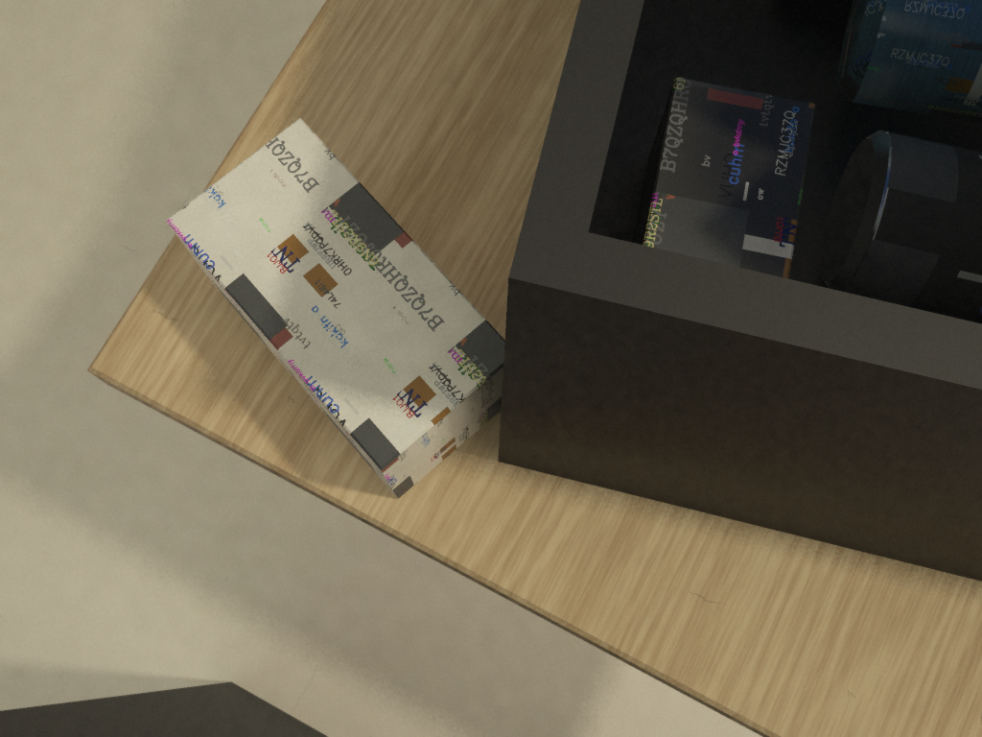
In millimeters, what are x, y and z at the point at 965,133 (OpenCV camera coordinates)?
(209, -103, 465)

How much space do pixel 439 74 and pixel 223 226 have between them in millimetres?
146

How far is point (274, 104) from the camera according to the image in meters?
0.471

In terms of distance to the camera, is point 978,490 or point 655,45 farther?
point 655,45

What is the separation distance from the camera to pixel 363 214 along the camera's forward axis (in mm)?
380

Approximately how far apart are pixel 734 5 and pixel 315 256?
0.783 ft

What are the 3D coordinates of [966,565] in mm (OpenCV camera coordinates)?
(178, 74, 395)

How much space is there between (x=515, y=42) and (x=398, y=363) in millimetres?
190

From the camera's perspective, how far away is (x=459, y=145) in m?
0.466

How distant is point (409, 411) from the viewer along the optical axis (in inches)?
14.22

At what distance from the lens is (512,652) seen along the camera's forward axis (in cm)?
105.6

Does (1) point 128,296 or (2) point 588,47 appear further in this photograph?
(1) point 128,296

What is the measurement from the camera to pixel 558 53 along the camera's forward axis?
0.478 m

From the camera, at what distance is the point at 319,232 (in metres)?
0.378

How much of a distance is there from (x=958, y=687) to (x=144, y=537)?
0.866m

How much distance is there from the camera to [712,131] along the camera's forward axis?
386 mm

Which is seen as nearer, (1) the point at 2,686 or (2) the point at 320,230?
(2) the point at 320,230

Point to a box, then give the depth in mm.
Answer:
(347,304), 371 mm
